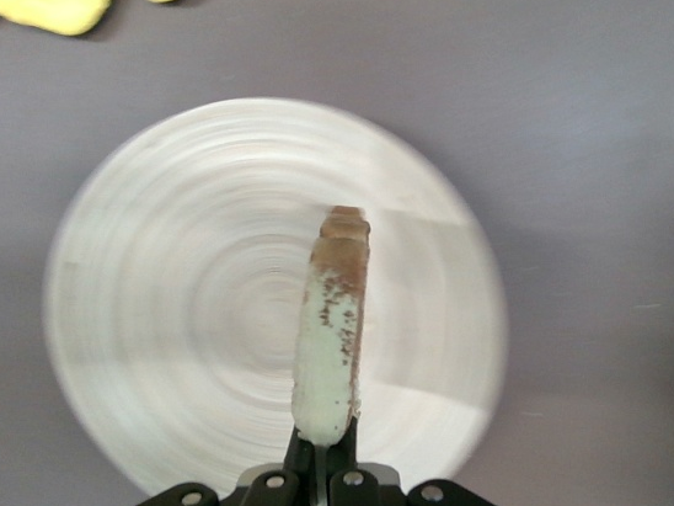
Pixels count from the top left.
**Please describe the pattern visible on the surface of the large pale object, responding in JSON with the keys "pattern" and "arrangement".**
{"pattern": "rings", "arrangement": "concentric"}

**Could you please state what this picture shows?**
The picture shows a black gripper holding a pale item with brown patches above a round, whitish plate on a grey surface, with part of something yellow at the upper left edge.

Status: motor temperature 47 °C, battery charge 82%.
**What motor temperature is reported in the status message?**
47 °C

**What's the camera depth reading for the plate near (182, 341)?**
13.6 in

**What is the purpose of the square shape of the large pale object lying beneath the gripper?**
The large pale object beneath the gripper is round, not square.

